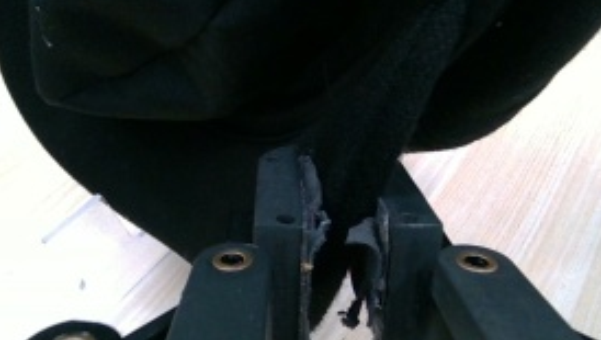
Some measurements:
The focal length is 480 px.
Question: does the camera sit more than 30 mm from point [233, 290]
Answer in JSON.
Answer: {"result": true}

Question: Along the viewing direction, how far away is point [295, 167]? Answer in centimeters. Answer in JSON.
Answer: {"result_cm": 10.1}

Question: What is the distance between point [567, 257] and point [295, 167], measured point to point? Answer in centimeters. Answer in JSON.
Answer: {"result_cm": 21.3}

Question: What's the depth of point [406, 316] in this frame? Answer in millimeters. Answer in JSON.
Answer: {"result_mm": 82}

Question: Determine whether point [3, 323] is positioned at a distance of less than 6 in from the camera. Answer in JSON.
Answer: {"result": false}

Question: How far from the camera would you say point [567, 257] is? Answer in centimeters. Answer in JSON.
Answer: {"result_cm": 25.4}

